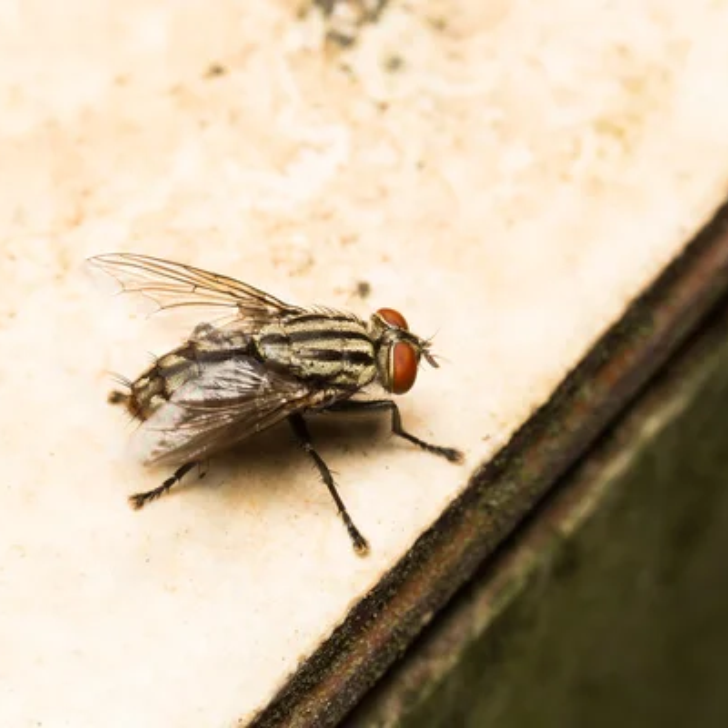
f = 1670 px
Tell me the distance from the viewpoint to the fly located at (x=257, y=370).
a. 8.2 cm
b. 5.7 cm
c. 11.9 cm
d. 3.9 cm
b. 5.7 cm
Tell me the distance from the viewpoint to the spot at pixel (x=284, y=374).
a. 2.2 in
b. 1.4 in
a. 2.2 in
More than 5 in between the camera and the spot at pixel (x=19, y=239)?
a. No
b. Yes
a. No
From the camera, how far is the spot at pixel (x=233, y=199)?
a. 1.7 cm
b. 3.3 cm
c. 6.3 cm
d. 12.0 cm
c. 6.3 cm
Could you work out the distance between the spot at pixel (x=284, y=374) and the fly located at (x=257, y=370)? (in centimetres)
0.1 cm
